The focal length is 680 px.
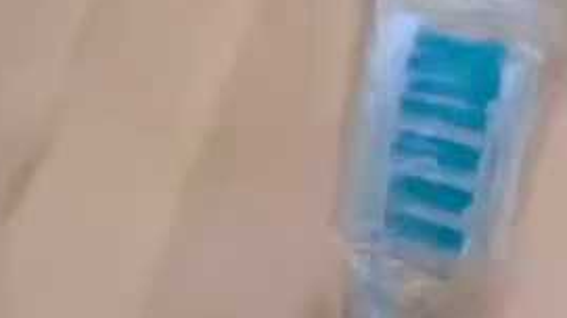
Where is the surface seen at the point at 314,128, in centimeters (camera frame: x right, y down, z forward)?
(1.0, -0.8, 20.1)

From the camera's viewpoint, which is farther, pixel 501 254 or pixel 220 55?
pixel 220 55

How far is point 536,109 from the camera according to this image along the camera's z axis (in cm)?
19.4

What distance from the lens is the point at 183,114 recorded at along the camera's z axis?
0.682 feet

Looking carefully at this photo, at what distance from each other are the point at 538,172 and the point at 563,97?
0.025 metres

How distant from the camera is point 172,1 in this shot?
0.730 feet

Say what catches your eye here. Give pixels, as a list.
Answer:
- wrapped blue-bristled toothbrush (436, 141)

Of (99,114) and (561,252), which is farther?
(99,114)

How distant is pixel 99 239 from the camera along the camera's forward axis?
19.7 centimetres

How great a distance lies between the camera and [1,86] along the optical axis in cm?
21.9

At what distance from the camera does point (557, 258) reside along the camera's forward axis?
178mm

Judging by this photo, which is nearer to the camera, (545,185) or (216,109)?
(545,185)

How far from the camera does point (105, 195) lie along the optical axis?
0.202 meters

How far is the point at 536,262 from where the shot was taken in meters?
0.178

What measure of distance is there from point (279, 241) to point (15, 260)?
0.076 metres

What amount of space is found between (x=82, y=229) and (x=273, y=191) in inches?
2.20

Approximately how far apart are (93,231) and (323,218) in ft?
0.217

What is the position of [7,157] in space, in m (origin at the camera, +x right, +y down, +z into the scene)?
(-0.082, 0.000, 0.210)
